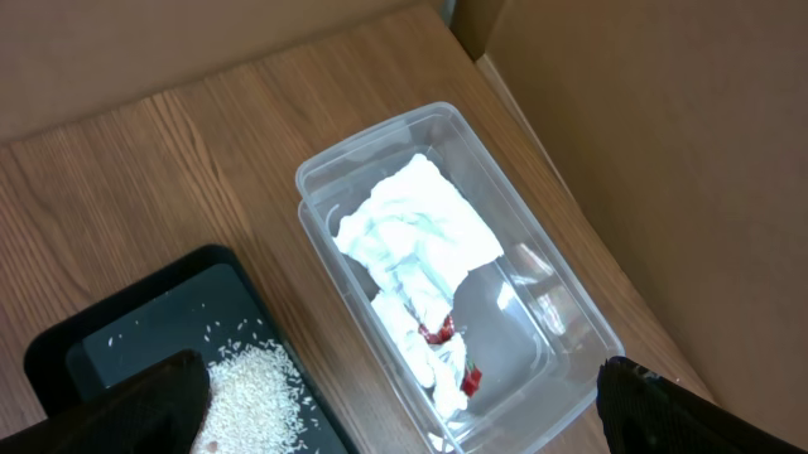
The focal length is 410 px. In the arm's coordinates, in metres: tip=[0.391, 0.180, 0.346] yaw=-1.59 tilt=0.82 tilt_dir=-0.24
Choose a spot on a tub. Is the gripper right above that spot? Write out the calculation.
Tub: at (556, 296)
Where the gripper would land: (323, 370)
Gap right in the picture ≈ 0.233 m
Gap up in the picture ≈ 0.076 m
Picture right, in the arm's axes = (cos(yaw), sin(yaw)) = (cos(-1.59), sin(-1.59)) = (-0.019, -1.000)
Picture up, in the arm's axes = (-sin(yaw), cos(yaw)) = (1.000, -0.019)
Move = gap right · picture right + gap up · picture up = 0.233 · (-0.019, -1.000) + 0.076 · (1.000, -0.019) = (0.072, -0.234) m
New position = tip + move = (0.391, 0.180) + (0.072, -0.234) = (0.463, -0.054) m
Distance to move = √(0.072² + (-0.234)²) = 0.245 m
Lined up (within 0.02 m)? 0.245 ≥ 0.02, so no
